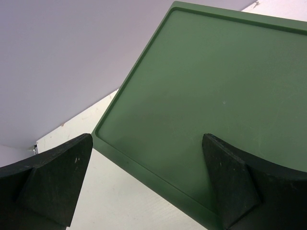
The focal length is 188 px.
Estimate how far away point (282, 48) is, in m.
0.158
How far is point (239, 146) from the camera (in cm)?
14.2
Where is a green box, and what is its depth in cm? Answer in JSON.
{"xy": [206, 91], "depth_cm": 16.5}
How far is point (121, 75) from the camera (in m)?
0.430
